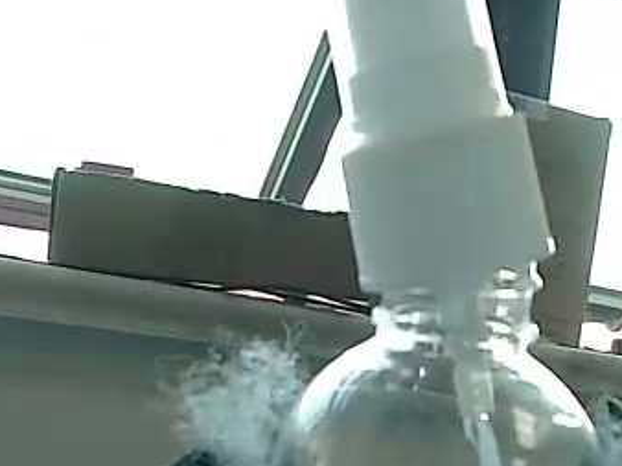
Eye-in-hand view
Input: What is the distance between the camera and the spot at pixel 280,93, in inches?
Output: 34.3 in
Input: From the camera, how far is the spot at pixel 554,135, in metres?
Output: 0.627 m
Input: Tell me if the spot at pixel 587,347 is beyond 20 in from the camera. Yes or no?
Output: yes
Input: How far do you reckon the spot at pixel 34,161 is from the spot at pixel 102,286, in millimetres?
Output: 459 mm
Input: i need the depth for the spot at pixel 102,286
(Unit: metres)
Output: 0.440 m
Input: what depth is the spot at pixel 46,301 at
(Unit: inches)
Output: 17.0 in
